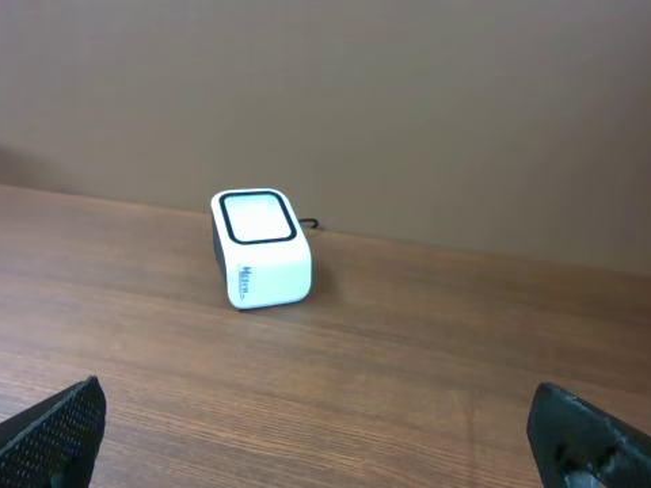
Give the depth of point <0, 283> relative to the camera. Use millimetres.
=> 454
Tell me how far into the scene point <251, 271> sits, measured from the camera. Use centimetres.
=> 43.5
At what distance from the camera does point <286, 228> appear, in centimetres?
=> 47.6
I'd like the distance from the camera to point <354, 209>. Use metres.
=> 0.630
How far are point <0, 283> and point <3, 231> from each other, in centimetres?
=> 14.7
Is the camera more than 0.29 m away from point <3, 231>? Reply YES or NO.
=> YES
